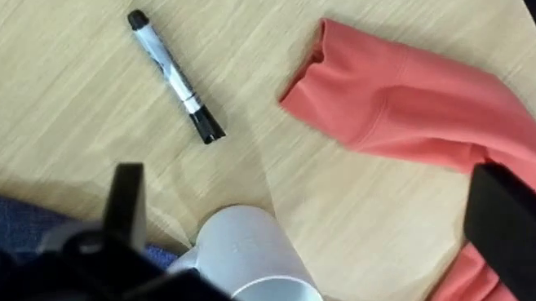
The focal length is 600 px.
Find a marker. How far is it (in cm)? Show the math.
Pixel: (175, 77)
Edges: (132, 11), (215, 139)
Apparent size = √((215 - 132)² + (139 - 11)²) = 153 px
Real size ≈ 13.1 cm
Distance = focal length · real size / apparent size = 600 · 13.1 / 153 = 51.4 cm
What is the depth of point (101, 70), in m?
0.499
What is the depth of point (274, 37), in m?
0.514
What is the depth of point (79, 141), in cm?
51.8
